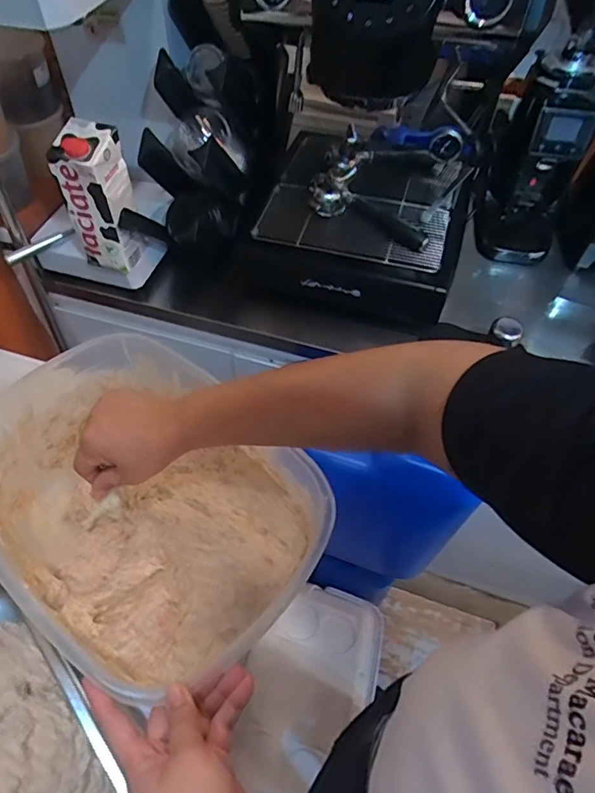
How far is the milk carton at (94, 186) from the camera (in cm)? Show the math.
Opposite edges: (74, 117), (115, 270)
True size ≈ 23.0 cm
Size in the image = √((115 − 74)² + (270 − 117)²) = 158 px
Focal length ≈ 500 px
Distance = focal length × true size ÷ size in the image = 500 × 23.0 ÷ 158 = 72.8 cm
